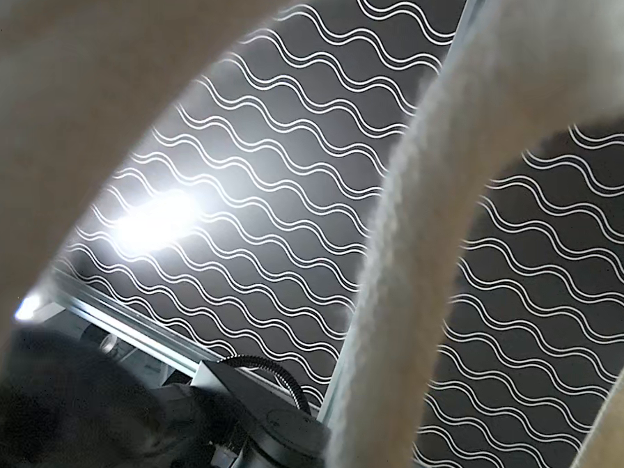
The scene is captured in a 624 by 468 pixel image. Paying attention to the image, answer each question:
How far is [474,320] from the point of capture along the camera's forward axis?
604 mm

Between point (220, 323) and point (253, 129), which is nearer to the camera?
point (253, 129)

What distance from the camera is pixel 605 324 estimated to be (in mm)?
543

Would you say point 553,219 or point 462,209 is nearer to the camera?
point 462,209

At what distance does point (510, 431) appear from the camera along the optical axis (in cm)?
63.4

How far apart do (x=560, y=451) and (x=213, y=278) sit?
551 mm

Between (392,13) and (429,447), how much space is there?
0.569 metres

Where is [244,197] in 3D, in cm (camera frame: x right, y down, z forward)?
(-9.0, -4.9, 66.9)

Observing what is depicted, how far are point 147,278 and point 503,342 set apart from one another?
0.544 metres

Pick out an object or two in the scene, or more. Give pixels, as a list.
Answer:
- cream handle strap [394,323]

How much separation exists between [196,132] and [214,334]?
298 mm

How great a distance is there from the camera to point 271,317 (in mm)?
719

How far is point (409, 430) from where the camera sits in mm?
75

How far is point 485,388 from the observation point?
62.8 cm

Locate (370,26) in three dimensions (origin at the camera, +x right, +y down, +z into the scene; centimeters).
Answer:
(7.1, -22.8, 53.9)

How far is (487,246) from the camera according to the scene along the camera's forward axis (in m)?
0.568

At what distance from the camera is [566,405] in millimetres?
593

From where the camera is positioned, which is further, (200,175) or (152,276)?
(152,276)
